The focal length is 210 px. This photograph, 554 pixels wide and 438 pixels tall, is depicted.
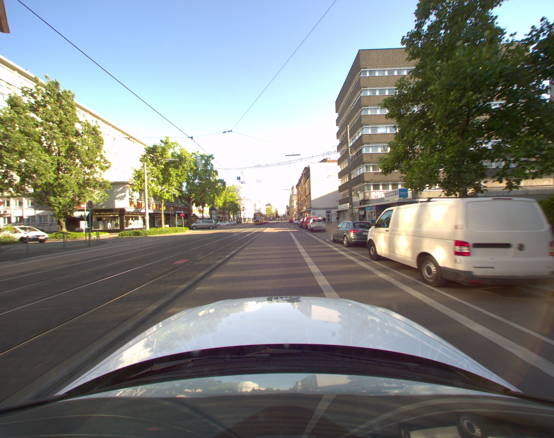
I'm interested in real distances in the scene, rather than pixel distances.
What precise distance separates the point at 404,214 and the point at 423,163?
510cm

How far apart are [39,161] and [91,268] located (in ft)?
108

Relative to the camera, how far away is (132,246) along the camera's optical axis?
560 inches

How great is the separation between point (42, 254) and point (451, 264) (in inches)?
769

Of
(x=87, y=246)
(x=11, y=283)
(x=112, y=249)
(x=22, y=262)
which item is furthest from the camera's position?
(x=87, y=246)

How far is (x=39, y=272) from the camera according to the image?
246 inches

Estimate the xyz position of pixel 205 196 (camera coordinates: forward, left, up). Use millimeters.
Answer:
(46174, 16808, 4749)

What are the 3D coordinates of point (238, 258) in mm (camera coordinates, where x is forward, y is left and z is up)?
(8168, 1667, -1589)

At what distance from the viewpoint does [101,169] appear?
3029 centimetres

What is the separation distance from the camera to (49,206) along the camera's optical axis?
104 ft

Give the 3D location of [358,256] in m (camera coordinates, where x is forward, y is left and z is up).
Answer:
(8.27, -3.08, -1.54)

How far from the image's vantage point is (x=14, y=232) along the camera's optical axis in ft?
68.7

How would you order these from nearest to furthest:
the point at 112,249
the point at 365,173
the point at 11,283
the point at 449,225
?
the point at 449,225, the point at 11,283, the point at 112,249, the point at 365,173

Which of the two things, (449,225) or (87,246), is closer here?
(449,225)

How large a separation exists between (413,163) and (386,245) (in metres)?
5.65

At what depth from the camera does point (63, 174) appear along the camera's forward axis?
2544cm

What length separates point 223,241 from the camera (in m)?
14.7

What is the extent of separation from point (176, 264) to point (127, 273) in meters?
1.37

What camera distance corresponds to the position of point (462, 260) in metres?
3.93

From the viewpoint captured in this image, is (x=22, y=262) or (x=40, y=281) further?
(x=22, y=262)

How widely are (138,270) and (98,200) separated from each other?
31.0 metres

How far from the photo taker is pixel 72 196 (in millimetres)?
27470

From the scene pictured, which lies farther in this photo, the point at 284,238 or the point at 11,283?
the point at 284,238
